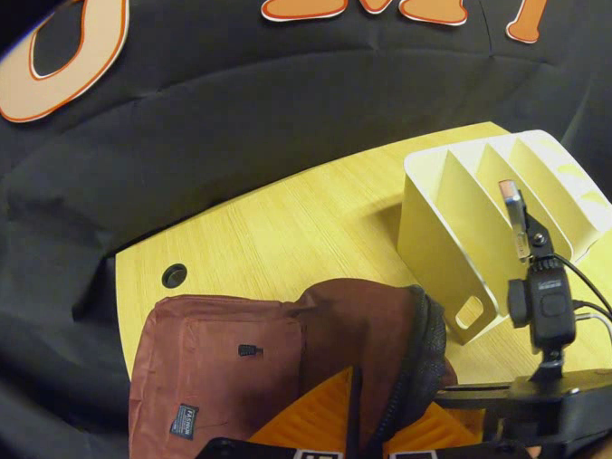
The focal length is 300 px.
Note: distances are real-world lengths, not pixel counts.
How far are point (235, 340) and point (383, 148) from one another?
598 mm

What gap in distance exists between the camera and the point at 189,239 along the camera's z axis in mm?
561

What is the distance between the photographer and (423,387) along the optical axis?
9.3 cm

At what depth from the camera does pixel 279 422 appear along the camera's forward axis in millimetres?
85

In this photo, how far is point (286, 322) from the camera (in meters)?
0.324

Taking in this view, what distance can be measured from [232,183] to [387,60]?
15.59 inches

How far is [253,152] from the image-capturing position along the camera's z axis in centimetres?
52.0

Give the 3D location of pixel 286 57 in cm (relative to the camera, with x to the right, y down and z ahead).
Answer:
(-4.3, -29.3, 36.4)

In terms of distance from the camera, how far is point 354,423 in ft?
0.268

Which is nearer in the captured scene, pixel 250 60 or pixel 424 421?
pixel 424 421

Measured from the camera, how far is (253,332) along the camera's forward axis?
32.2cm

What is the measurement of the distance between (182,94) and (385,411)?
0.458 meters

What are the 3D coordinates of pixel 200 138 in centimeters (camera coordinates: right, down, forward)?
(-17.8, -17.2, 43.7)

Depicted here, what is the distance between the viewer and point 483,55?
44.5cm

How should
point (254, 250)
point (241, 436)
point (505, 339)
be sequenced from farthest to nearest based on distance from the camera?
point (254, 250) → point (505, 339) → point (241, 436)

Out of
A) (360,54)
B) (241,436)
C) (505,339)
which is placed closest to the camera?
(241,436)

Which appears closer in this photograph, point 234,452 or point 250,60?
point 234,452

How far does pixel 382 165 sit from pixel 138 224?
21.78 inches

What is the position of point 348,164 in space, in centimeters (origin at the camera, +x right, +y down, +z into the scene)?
(9.4, -17.4, 65.6)

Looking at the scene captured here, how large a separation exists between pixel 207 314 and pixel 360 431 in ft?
0.969

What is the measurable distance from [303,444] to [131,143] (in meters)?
0.480

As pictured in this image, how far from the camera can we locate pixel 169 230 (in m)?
0.584
